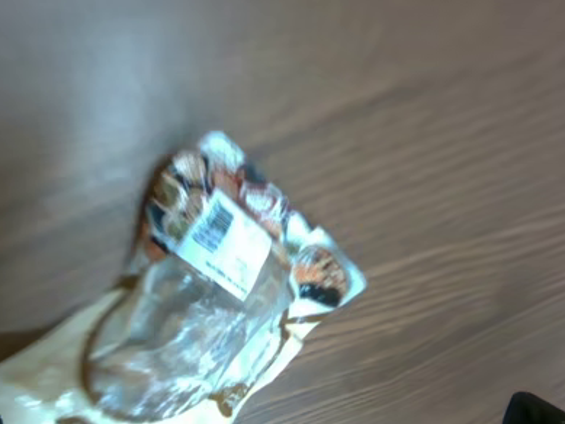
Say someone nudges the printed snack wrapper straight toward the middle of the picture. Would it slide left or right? right
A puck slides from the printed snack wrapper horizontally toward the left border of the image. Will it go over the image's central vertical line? no
